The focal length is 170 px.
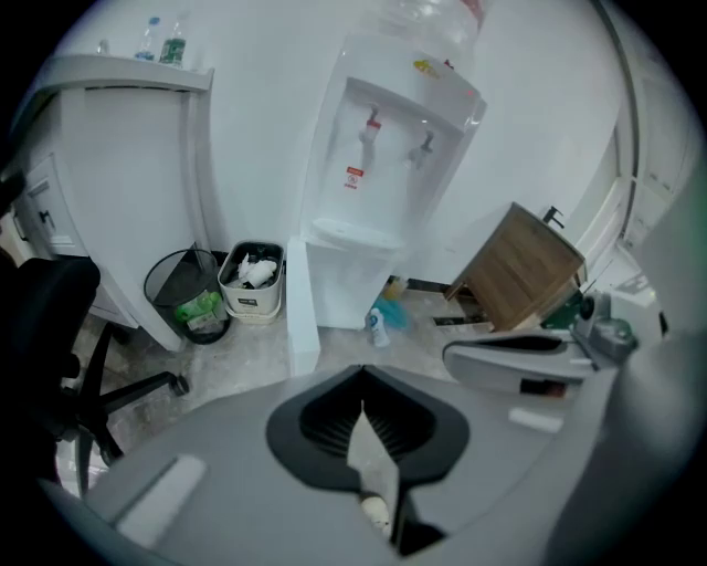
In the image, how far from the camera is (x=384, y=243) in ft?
1.241

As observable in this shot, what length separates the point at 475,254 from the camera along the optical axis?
2.838 ft

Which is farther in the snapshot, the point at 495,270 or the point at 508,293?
the point at 495,270

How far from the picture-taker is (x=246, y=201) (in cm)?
49.7

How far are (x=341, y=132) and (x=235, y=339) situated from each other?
0.676 m

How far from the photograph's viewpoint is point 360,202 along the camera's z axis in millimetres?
346

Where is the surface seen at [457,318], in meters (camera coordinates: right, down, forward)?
(0.649, 0.226, 0.955)

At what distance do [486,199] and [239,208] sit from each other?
1.044 metres

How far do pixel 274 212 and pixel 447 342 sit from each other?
1008 mm

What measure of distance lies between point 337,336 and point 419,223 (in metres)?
0.507

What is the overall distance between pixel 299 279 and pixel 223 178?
19.81 inches

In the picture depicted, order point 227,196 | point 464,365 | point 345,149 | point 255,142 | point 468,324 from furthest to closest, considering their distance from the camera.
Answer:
1. point 468,324
2. point 227,196
3. point 255,142
4. point 345,149
5. point 464,365

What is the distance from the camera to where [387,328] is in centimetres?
74.6

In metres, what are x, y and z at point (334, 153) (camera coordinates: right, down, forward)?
(-0.040, -0.244, 0.263)

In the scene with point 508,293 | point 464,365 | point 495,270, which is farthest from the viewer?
point 495,270

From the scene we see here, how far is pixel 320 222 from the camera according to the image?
1.135 feet

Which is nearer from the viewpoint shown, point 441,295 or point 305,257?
point 305,257

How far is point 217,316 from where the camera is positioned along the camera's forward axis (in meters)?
0.467

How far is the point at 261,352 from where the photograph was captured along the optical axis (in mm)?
513

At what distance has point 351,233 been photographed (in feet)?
1.173

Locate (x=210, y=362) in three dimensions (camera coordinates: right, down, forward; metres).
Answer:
(-0.490, 0.265, 0.426)

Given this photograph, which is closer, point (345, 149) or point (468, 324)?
point (345, 149)

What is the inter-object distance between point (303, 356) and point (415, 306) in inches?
31.67
